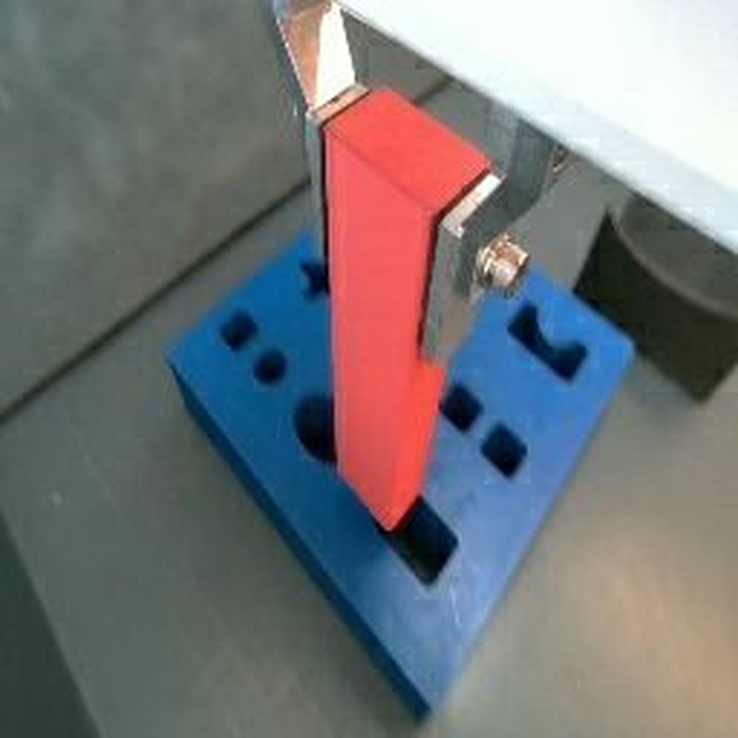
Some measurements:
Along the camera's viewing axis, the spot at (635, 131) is 2.6 inches out.
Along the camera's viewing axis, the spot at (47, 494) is 11.9 inches out.
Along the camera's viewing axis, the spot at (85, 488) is 12.0 inches out.
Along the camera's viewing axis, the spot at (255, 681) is 10.0 inches out.
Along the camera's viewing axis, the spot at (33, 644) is 9.6 inches out.
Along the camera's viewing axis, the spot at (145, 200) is 14.5 inches out.
